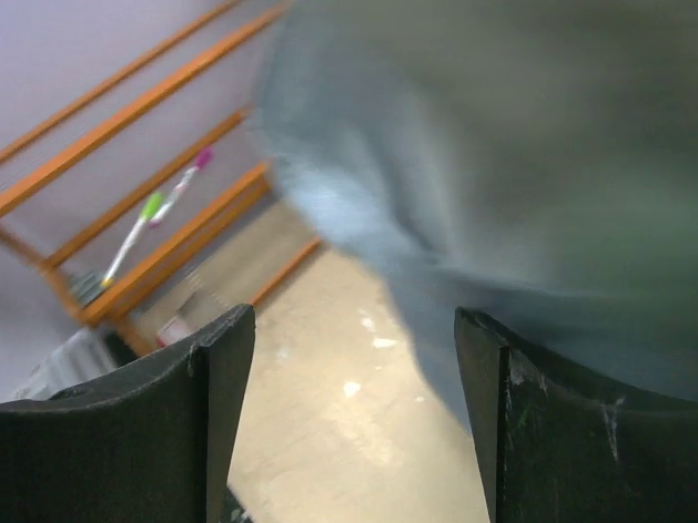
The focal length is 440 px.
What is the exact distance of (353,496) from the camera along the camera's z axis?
0.464 m

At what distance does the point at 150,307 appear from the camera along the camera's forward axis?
2.191 ft

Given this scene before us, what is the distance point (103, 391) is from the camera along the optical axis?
78mm

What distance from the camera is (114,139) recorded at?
545 millimetres

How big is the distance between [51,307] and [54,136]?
26.5 cm

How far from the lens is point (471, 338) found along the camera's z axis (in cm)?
12.8

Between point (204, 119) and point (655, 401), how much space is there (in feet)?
2.128

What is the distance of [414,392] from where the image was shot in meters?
0.513

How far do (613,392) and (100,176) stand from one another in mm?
620

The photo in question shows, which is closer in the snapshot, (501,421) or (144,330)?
(501,421)

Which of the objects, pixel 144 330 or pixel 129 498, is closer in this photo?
pixel 129 498

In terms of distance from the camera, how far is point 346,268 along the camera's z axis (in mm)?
640

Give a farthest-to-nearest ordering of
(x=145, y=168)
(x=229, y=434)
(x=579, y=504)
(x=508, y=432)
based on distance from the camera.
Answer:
(x=145, y=168)
(x=229, y=434)
(x=508, y=432)
(x=579, y=504)

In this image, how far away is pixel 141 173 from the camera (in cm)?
59.8

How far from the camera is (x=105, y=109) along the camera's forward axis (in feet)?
1.696

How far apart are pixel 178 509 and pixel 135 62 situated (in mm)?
563

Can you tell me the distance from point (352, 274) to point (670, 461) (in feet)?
1.910

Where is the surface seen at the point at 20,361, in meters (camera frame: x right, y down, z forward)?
(-0.481, 0.147, 0.638)

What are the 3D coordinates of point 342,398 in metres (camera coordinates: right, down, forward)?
(-0.008, 0.167, 0.530)

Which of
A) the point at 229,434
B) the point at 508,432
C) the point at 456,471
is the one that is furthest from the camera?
the point at 456,471

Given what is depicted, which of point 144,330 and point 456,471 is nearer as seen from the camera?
point 456,471

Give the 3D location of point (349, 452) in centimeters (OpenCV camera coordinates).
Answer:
(0.0, 21.8, 49.1)
